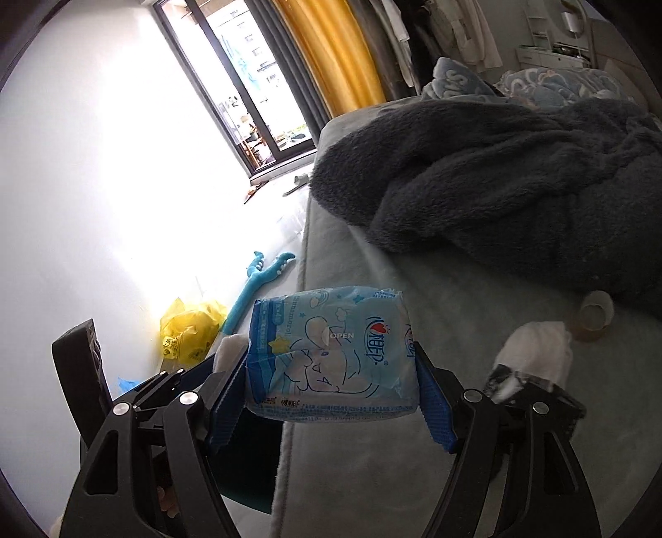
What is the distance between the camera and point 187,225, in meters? approx. 1.297 m
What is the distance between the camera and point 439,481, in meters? approx. 0.129 m
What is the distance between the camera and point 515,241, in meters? approx. 0.180 m
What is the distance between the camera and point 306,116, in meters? approx. 1.560 m
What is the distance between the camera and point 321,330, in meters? approx. 0.105 m
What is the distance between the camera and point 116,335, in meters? approx. 0.724 m
